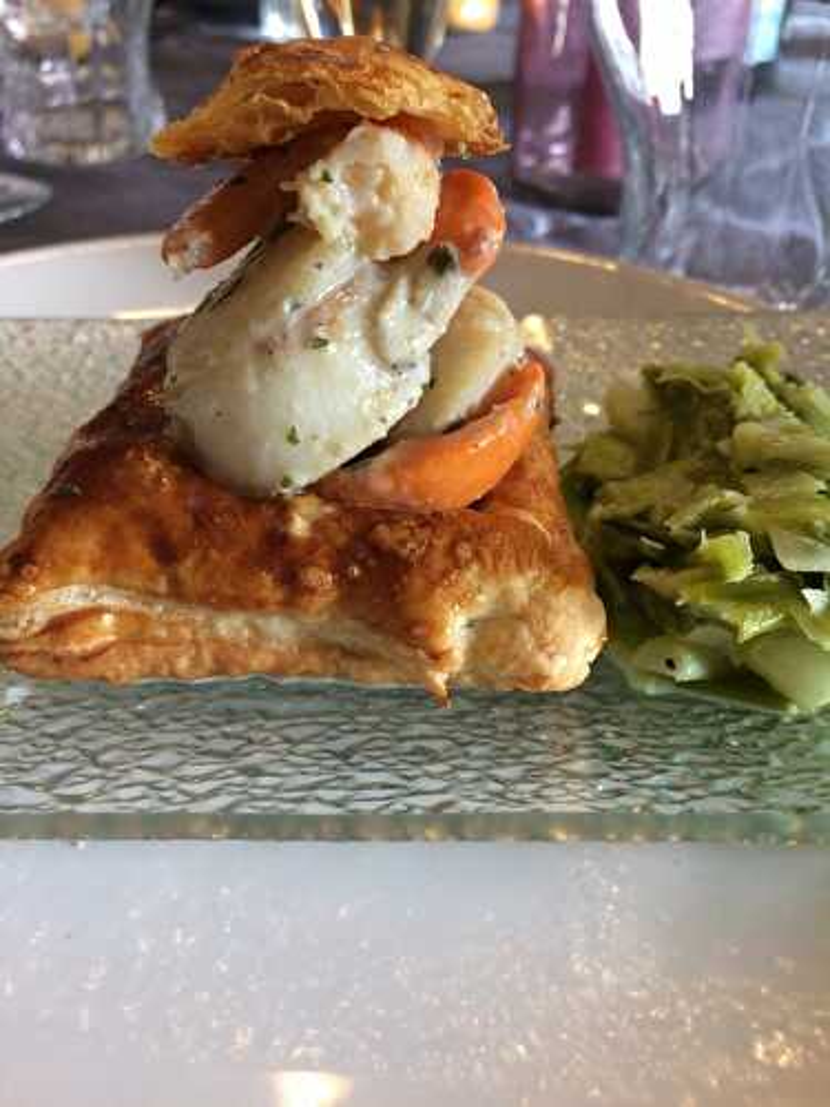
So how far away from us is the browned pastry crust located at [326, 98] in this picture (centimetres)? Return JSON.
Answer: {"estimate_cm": 31.8}
